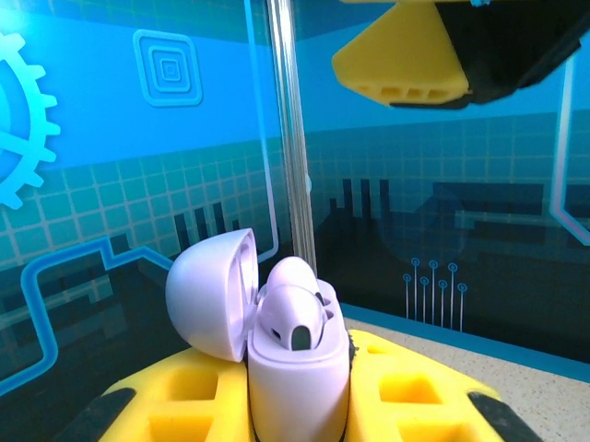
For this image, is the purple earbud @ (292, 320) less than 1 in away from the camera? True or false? False
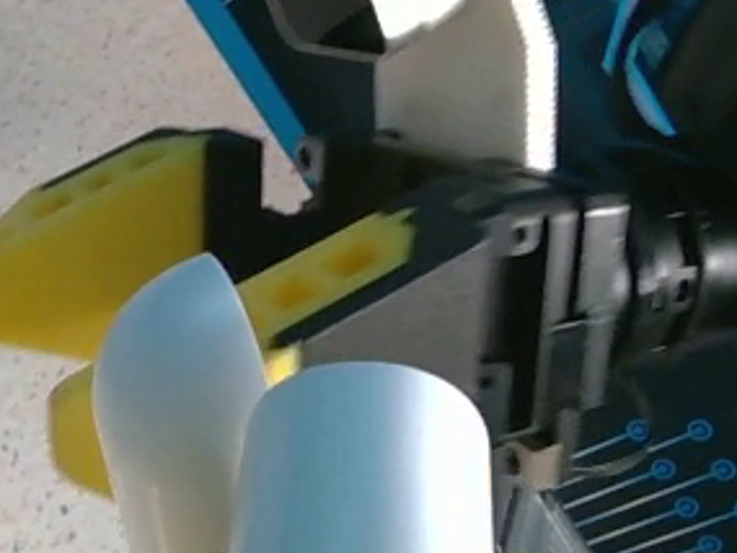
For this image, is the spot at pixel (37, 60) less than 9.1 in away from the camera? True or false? False
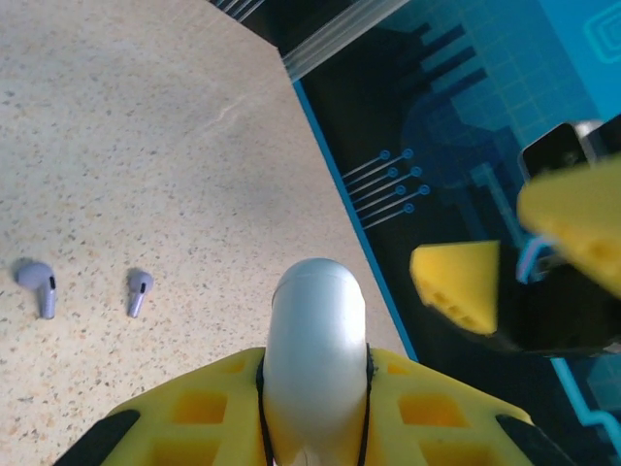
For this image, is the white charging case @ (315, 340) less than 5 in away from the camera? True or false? True
